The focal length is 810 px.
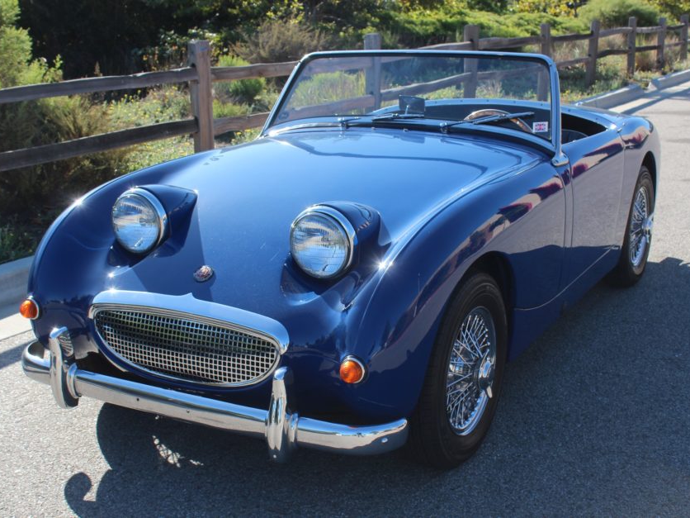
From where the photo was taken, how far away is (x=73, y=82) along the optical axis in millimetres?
5504

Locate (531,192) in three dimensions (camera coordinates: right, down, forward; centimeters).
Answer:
(75, -26, 325)

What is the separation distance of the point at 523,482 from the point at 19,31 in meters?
6.46

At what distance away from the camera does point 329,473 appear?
116 inches

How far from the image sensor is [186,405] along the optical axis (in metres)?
2.55

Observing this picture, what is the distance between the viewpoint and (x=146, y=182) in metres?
3.48

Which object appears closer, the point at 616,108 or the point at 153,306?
the point at 153,306

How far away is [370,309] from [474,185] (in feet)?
2.80

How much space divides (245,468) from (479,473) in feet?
2.79

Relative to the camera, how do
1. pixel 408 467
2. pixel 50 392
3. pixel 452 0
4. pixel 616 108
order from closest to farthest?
pixel 408 467 → pixel 50 392 → pixel 616 108 → pixel 452 0

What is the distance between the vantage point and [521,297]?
325cm

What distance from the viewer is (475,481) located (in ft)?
9.42

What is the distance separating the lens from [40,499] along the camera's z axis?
9.20 feet

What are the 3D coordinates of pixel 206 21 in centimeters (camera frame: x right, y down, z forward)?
(-291, -500, 1710)

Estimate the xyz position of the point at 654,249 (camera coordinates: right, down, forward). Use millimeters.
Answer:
(2155, -69, 5628)

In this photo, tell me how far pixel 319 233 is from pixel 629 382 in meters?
1.80

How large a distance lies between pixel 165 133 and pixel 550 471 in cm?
442

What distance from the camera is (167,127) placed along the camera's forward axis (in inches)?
252

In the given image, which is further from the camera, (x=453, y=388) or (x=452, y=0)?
(x=452, y=0)

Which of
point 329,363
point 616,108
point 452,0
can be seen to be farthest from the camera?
point 452,0

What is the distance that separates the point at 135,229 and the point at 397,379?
3.83 ft

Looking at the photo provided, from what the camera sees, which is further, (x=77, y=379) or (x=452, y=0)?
(x=452, y=0)

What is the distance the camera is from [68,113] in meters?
6.75
